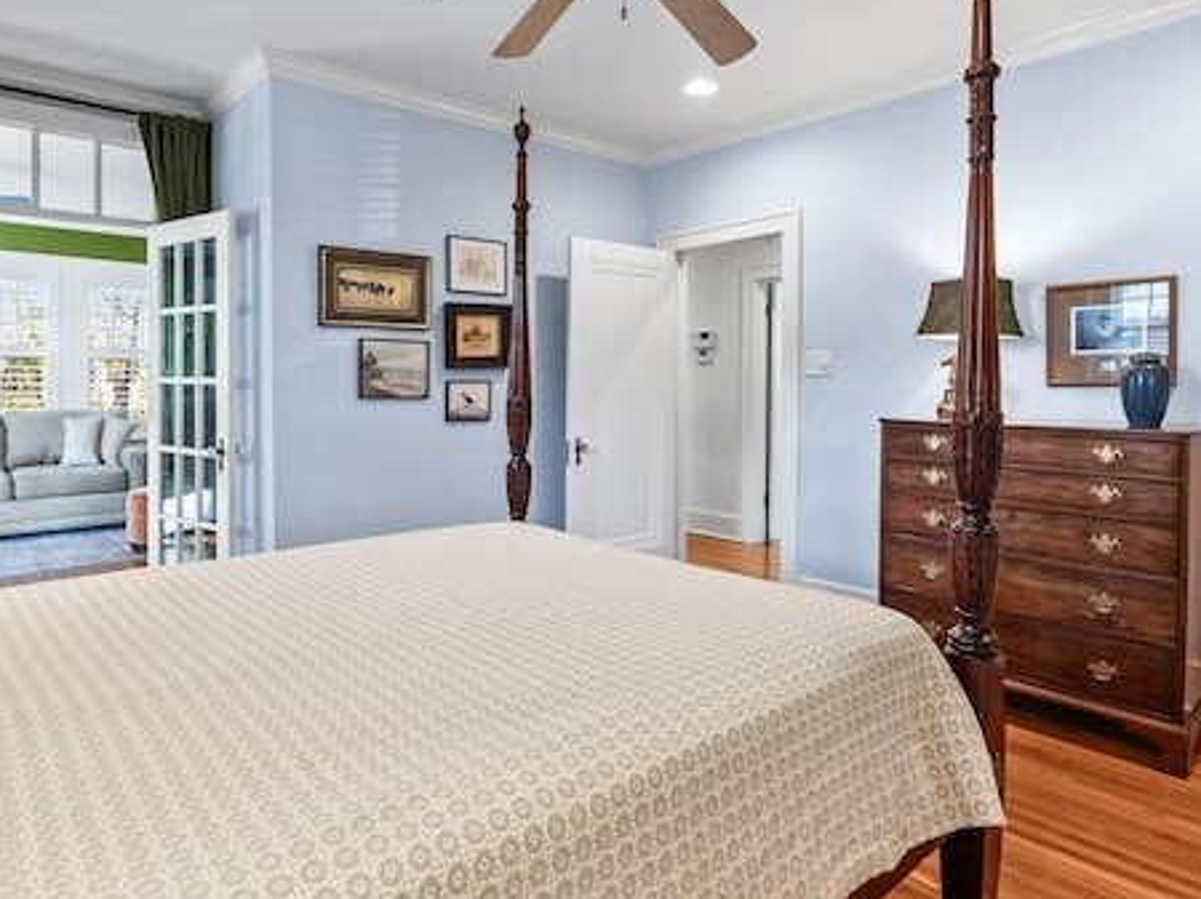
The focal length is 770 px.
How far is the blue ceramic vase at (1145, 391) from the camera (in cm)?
261.7
